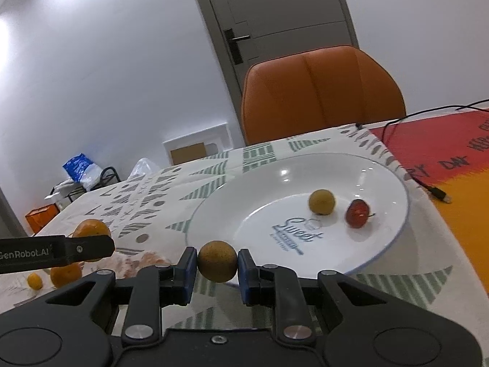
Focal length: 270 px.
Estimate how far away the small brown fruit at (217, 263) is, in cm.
13.5
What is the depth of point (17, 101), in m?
1.820
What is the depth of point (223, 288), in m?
0.222
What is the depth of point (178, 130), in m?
1.792
